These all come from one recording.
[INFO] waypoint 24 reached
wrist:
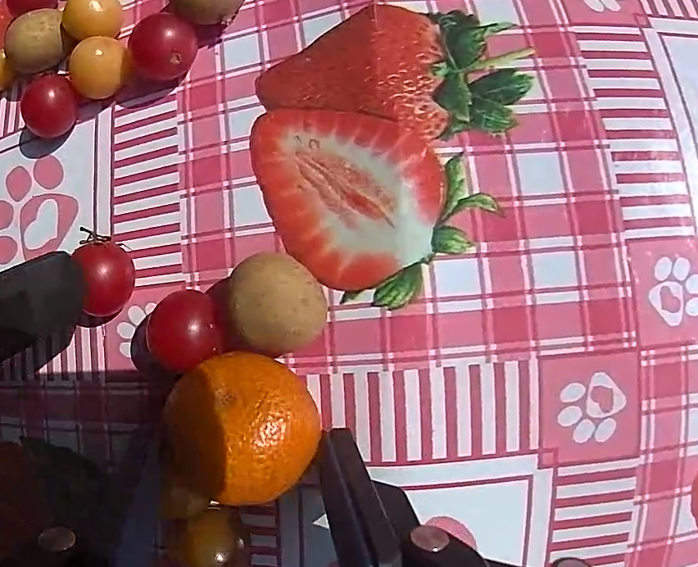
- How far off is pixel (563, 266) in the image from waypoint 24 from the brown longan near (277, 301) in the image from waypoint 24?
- 8 centimetres
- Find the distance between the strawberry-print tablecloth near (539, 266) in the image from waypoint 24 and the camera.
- 13 centimetres
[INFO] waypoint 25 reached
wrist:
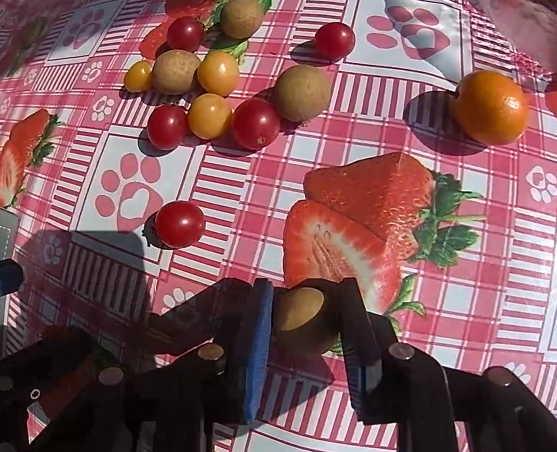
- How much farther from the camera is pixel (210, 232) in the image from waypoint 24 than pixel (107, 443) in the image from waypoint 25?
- 9 centimetres
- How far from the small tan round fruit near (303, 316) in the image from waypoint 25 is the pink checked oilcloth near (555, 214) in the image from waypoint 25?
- 13 centimetres
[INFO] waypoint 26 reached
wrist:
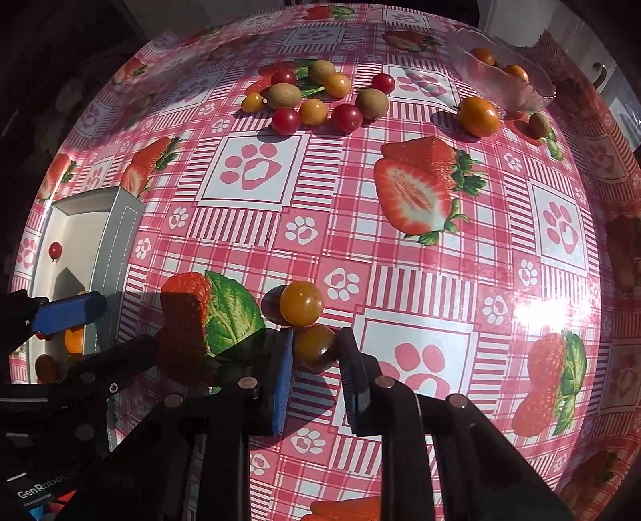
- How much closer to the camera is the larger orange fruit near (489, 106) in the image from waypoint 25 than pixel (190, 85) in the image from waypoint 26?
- 11 centimetres
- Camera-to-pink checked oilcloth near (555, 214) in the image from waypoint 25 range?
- 12 centimetres
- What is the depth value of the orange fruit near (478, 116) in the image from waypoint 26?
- 13 centimetres
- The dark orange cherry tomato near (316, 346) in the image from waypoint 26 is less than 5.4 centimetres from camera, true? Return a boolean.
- false
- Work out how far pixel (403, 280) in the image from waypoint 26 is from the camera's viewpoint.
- 13 centimetres
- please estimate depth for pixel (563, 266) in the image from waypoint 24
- 13 centimetres
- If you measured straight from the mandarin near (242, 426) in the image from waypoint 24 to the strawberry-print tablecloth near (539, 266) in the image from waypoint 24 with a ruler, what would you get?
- 9 centimetres
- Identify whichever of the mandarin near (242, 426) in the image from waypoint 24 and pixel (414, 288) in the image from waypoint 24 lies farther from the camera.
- pixel (414, 288) in the image from waypoint 24
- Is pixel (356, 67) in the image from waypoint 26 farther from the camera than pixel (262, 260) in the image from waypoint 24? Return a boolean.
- true
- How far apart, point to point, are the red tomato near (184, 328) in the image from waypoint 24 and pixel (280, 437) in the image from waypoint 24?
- 4 centimetres
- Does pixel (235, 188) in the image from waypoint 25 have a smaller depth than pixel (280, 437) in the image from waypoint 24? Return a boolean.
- false
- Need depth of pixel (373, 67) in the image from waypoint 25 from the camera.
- 15 centimetres
